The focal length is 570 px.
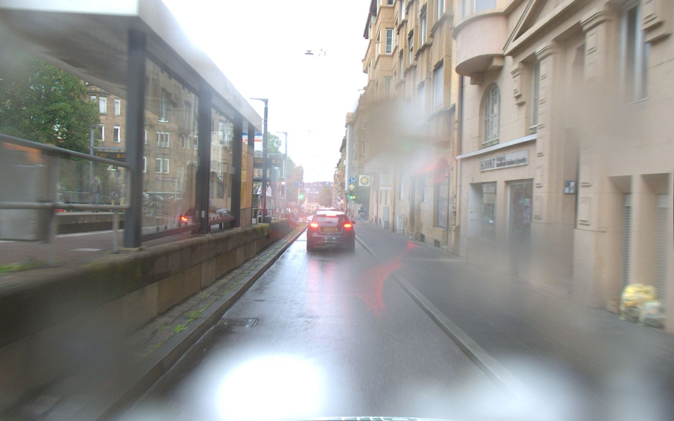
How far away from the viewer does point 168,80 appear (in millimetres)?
7467

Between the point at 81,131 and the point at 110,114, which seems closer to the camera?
the point at 81,131

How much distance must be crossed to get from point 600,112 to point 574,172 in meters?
2.11

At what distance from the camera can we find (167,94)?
748cm

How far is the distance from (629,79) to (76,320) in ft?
26.8

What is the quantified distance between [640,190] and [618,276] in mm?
1533

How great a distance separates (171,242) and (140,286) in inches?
105

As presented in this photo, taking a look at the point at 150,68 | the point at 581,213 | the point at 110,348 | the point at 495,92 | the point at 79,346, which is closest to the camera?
the point at 79,346

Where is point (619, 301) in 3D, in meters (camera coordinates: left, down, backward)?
(-4.06, 1.32, -8.33)

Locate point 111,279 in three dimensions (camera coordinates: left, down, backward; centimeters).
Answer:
(202, 60, -494)

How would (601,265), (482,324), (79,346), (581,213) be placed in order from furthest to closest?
(581,213) > (601,265) > (482,324) > (79,346)

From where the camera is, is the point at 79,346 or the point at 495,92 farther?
the point at 495,92

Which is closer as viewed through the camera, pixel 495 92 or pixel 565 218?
pixel 565 218

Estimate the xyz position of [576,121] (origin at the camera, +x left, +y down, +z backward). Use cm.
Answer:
(-425, -148, -1030)

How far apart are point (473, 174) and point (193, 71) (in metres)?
11.0

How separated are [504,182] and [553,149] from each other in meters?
3.17

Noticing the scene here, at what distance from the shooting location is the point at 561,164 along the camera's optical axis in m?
10.8

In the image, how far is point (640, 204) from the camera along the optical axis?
7991mm

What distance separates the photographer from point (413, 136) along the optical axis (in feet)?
91.6

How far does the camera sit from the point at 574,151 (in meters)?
10.8

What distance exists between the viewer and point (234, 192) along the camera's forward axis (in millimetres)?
13442

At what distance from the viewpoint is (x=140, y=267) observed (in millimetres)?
5799

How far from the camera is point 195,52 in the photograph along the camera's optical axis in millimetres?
7994
